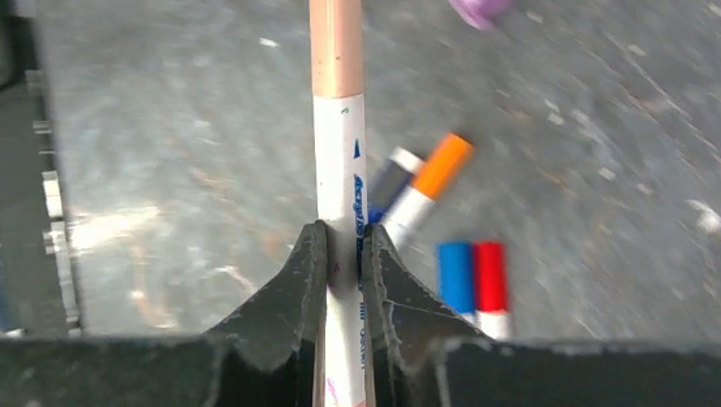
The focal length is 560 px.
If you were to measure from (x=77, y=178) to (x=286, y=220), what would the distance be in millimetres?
148

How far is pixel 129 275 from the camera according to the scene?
0.325m

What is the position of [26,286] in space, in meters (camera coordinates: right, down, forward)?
(-0.210, 0.052, 0.353)

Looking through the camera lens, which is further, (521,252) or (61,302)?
(61,302)

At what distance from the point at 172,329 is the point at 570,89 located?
24.0 centimetres

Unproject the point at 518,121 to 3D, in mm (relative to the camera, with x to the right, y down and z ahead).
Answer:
(71, -37, 250)

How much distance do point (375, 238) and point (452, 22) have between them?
0.166 meters

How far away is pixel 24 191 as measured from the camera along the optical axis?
1.166 feet

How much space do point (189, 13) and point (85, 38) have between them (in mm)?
79

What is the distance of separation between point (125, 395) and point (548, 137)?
23.7 centimetres

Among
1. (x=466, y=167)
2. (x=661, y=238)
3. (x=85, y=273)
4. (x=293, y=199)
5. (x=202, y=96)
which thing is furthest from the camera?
(x=85, y=273)

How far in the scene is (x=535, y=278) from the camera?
0.247 meters

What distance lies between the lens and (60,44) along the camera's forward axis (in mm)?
351

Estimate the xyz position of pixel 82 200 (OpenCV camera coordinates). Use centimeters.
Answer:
(-16.9, -0.2, 34.0)

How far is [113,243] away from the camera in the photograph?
0.330 m

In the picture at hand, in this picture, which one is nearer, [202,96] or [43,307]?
[202,96]

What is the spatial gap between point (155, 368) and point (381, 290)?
0.219ft

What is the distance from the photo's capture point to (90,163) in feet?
1.110

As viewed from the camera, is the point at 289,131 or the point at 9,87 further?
the point at 9,87

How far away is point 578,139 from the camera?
0.241 metres

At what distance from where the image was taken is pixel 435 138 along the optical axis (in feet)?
0.864

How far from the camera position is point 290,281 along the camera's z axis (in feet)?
0.339

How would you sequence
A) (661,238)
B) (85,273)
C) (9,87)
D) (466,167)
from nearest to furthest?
(661,238) < (466,167) < (85,273) < (9,87)
